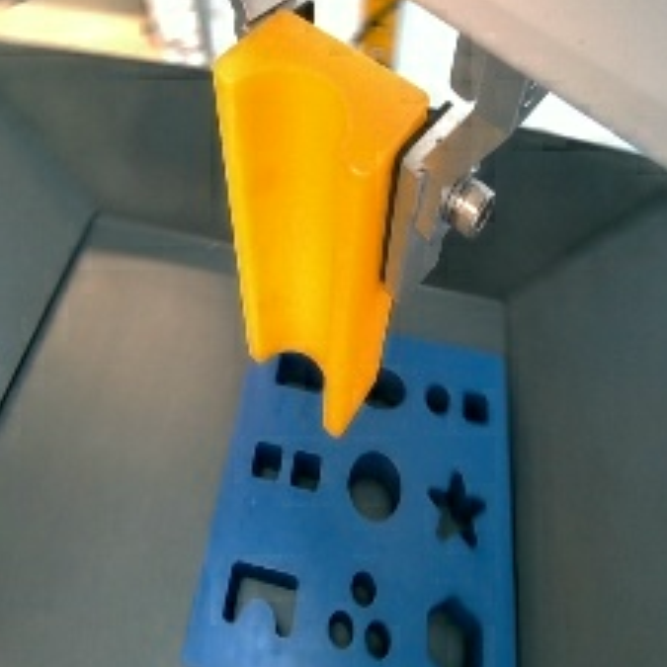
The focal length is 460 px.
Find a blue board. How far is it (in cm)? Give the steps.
Pixel: (386, 543)
Opposite edges: (217, 505), (508, 505)
Size in the image = 508 - 217 = 291 px
Physical size: about 23.0 cm
Distance from the camera = focal length * physical size / size in the image = 460 * 23.0 / 291 = 36.4 cm
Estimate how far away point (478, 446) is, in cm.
38.7
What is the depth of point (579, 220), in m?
0.44
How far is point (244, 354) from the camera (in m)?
0.48
